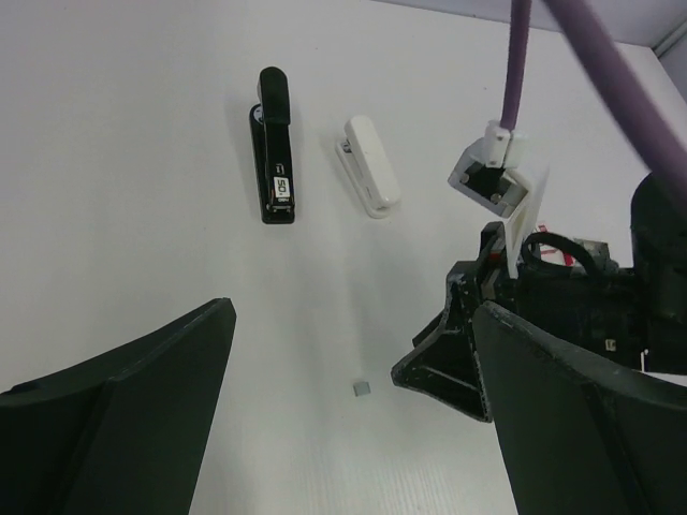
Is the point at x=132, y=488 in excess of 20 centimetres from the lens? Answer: No
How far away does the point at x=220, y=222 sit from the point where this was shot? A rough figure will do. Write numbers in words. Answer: Forty centimetres
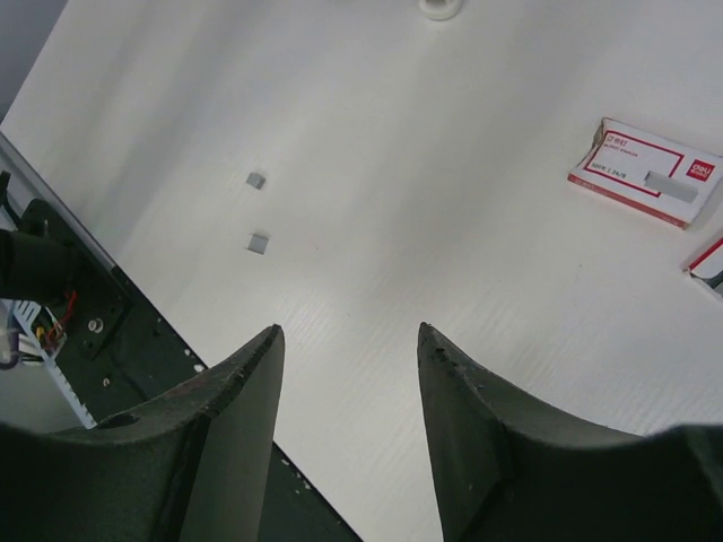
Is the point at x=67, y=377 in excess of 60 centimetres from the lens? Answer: No
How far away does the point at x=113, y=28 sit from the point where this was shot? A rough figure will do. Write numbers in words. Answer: Forty-seven centimetres
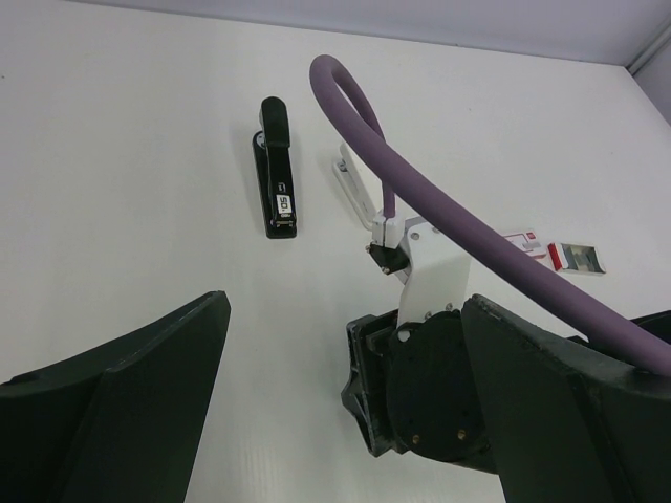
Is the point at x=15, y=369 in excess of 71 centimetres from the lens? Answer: No
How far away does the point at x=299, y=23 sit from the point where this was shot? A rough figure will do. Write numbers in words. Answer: Sixty-six centimetres
